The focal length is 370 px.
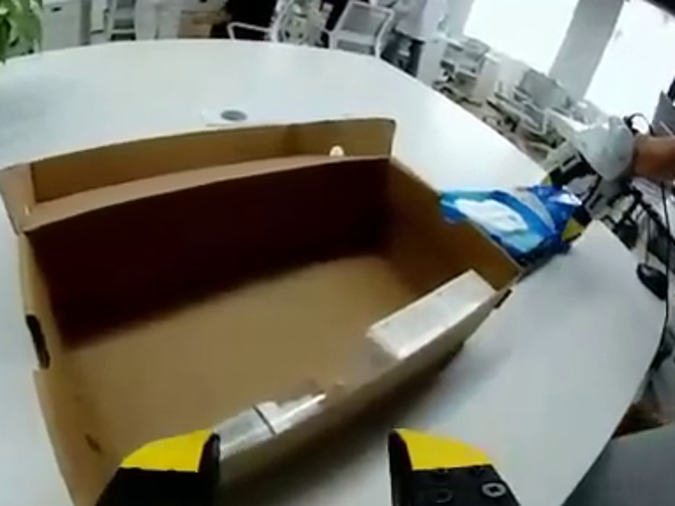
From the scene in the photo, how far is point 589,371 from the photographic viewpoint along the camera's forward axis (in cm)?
32.2

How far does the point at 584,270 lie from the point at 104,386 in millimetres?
596

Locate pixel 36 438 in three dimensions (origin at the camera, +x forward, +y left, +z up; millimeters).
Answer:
(146, 178, -109)

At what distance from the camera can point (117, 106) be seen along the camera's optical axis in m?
0.463

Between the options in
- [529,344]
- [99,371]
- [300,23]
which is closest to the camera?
[99,371]

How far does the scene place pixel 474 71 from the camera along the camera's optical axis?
3933 millimetres

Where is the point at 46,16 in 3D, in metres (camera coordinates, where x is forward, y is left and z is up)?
(1.707, 2.102, 1.830)

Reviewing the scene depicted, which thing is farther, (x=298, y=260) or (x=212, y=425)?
(x=298, y=260)

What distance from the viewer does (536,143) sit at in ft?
11.367

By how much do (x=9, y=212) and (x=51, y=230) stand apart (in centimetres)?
2.8

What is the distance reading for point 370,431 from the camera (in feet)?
0.733

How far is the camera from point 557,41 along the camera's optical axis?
369.3 cm

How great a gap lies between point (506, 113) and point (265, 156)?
4.021 m

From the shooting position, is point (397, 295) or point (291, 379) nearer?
point (291, 379)

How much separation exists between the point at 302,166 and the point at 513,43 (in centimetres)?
549.6

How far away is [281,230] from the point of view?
0.289 metres

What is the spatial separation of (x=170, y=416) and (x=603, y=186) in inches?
21.07

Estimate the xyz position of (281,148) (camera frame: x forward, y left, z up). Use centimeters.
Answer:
(41.8, 6.4, 12.1)

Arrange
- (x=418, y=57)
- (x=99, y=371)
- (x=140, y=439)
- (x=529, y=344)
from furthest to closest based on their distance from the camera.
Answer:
(x=418, y=57) > (x=529, y=344) > (x=99, y=371) > (x=140, y=439)

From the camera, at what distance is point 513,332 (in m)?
0.332

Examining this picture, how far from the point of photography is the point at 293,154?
428 mm

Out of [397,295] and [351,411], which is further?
[397,295]

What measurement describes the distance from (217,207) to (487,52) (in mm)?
4876
